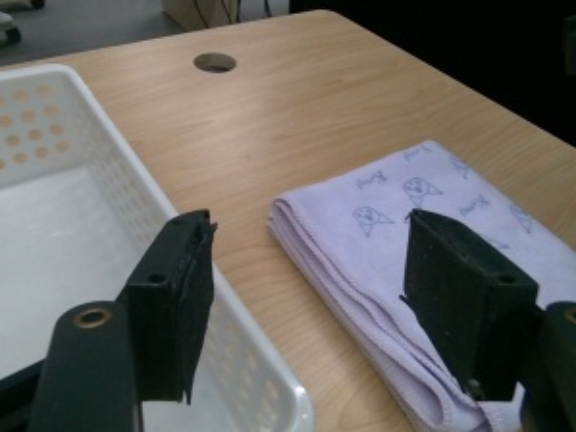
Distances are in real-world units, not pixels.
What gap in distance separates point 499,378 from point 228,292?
116 millimetres

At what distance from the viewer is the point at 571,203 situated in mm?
383

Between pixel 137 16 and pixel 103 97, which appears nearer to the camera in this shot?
pixel 103 97

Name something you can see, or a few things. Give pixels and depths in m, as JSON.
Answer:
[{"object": "cloth", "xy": [378, 257], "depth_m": 0.272}]

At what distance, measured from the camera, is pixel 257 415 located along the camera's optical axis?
186 mm

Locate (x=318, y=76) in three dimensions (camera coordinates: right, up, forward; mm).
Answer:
(35, 161, 487)

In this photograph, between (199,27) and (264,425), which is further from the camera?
(199,27)

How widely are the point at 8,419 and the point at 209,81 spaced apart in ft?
1.41

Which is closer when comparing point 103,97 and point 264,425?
point 264,425

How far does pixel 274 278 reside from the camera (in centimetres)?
28.3

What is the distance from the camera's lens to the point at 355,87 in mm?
480

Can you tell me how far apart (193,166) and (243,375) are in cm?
21.1

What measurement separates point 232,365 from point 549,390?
147 mm

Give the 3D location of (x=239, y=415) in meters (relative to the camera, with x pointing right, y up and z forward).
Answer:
(-0.024, -0.100, 0.207)

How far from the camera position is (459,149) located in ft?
1.38

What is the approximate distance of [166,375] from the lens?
7.2cm

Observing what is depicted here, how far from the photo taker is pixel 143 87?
427 mm

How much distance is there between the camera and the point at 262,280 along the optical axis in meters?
0.28
